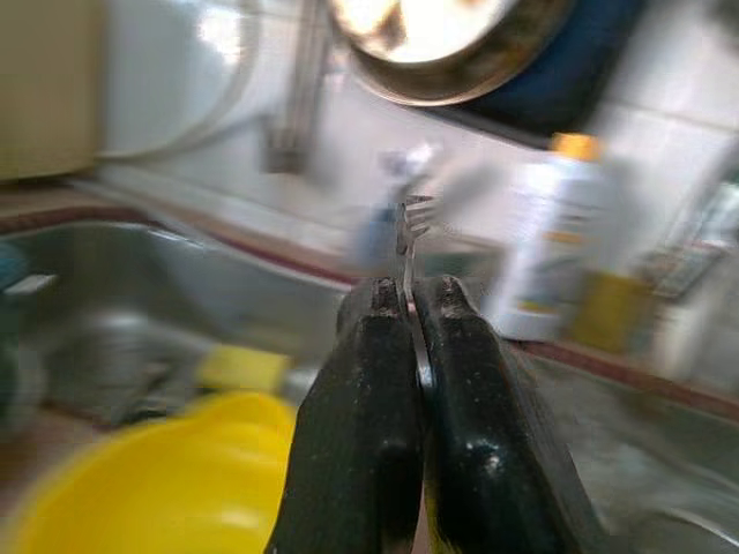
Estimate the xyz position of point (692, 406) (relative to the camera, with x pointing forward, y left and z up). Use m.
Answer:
(0.504, -0.354, -0.148)

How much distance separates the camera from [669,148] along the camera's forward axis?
0.514 meters

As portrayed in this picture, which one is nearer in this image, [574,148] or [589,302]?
[574,148]

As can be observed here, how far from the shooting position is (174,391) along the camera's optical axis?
0.549 metres

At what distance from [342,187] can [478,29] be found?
0.248 meters

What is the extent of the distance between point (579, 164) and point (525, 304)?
0.501 ft

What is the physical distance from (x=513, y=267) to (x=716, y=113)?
0.898ft

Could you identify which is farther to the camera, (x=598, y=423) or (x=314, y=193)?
(x=314, y=193)

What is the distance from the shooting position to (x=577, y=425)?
0.497 m

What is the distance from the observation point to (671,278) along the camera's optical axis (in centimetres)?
50.1

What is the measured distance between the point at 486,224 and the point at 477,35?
0.219m

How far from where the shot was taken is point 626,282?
21.04 inches

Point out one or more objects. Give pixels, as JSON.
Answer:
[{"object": "thin metal fork", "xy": [411, 218]}]

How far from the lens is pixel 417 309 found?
0.286 feet

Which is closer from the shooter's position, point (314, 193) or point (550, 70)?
point (550, 70)

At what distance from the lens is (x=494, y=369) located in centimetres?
6.5

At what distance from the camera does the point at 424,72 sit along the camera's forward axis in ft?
1.599

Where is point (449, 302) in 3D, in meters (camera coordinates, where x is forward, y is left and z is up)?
(0.083, -0.015, -0.006)
